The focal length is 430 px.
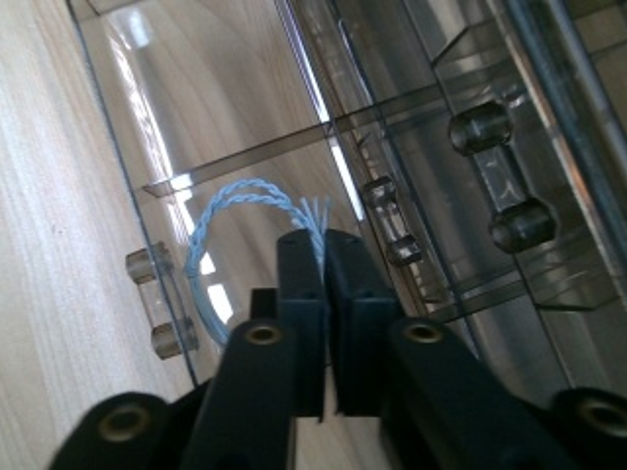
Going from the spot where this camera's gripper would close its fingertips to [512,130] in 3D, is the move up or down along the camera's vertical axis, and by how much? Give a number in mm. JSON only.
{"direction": "up", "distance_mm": 31}

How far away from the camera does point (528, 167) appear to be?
10.3 cm

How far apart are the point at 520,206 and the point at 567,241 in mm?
13

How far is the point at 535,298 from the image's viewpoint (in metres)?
0.121

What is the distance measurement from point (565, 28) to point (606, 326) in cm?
6.6

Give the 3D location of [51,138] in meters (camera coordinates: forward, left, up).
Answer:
(0.166, 0.107, 0.040)

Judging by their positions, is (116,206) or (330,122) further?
(330,122)

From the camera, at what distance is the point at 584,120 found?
9.0 cm

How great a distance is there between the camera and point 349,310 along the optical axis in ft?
0.243

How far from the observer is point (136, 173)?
172mm

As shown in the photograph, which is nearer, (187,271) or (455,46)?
(455,46)

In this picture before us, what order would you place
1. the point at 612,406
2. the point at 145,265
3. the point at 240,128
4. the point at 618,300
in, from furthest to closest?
the point at 240,128, the point at 145,265, the point at 618,300, the point at 612,406

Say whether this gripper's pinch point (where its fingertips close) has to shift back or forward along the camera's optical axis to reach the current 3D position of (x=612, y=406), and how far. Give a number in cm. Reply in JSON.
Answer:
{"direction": "back", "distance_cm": 5.5}

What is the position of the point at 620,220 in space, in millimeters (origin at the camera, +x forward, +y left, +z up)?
(90, -61, 3)

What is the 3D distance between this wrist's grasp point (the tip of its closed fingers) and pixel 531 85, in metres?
0.063

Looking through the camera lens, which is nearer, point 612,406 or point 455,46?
point 612,406

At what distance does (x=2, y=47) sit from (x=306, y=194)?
0.141 meters

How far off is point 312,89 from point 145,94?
0.073 metres

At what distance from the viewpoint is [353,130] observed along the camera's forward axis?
193 mm

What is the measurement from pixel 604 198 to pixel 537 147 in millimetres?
17

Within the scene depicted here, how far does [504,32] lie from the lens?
0.312 feet

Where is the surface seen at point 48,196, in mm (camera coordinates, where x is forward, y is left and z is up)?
(163, 107, 15)

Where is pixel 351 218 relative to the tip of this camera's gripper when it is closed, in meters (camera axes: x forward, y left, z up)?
(0.075, -0.016, 0.014)

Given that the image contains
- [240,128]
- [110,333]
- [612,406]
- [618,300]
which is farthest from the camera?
[240,128]

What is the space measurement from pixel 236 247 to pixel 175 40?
9.5 cm

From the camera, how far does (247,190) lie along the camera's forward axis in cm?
18.0

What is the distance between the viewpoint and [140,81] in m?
0.176
